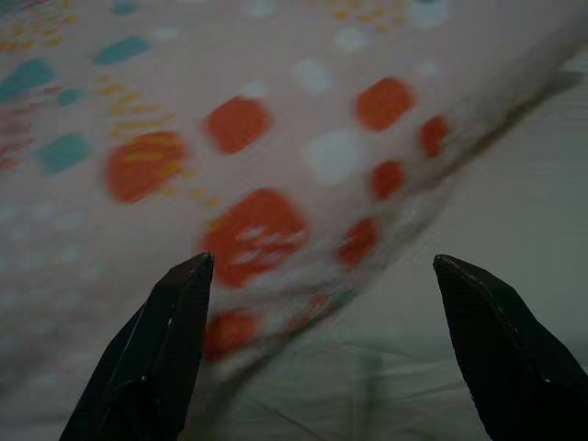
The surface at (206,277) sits 4.2 in from the camera.
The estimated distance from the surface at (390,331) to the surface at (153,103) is 6.6 in.
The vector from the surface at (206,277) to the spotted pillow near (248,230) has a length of 1.7 in.
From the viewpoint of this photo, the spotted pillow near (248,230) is 5.8 in away.
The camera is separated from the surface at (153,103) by 5.9 in.
